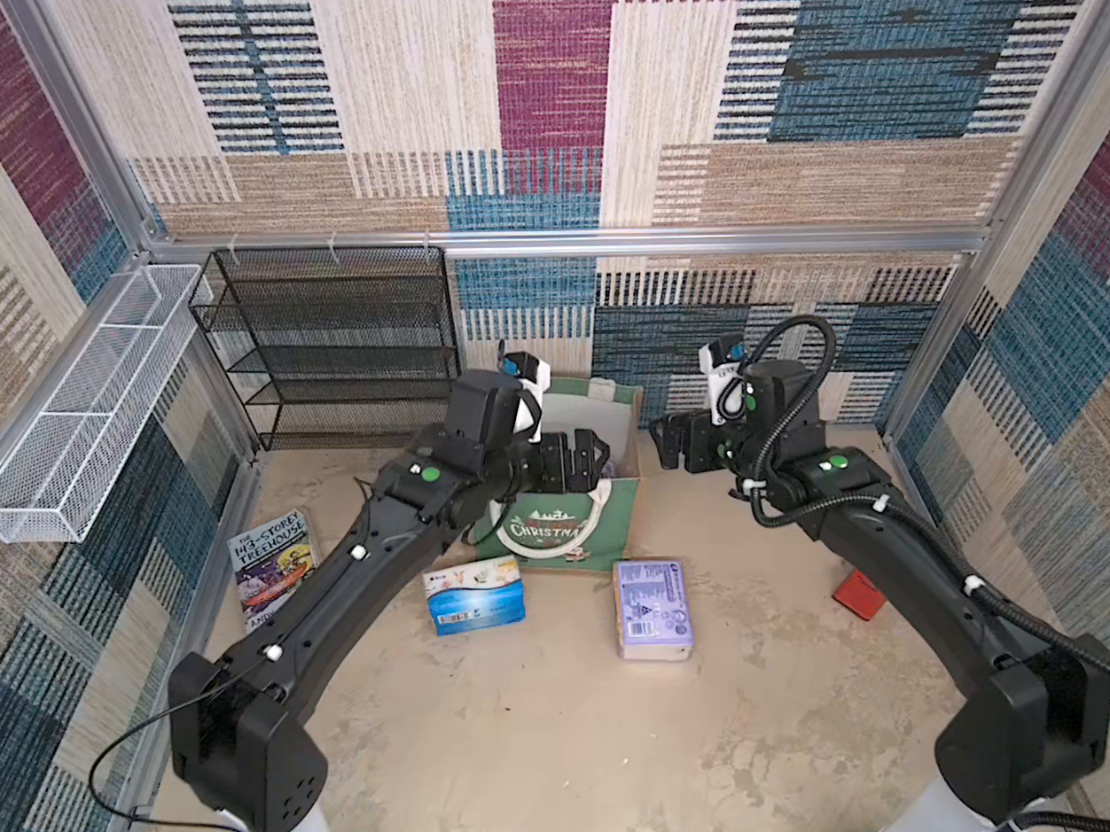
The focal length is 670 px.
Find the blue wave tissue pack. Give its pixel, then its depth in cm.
(480, 594), 92.2 cm
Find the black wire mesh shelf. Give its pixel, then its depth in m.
(307, 338), 1.110 m
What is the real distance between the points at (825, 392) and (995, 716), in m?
0.865
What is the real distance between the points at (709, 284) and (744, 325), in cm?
11.2
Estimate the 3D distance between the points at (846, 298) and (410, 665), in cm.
87.1
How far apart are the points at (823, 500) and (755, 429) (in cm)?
10.8
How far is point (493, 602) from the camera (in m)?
0.922
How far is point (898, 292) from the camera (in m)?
1.059
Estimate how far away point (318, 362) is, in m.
1.139
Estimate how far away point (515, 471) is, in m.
0.663
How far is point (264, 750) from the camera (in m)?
0.424
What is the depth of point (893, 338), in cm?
112.5
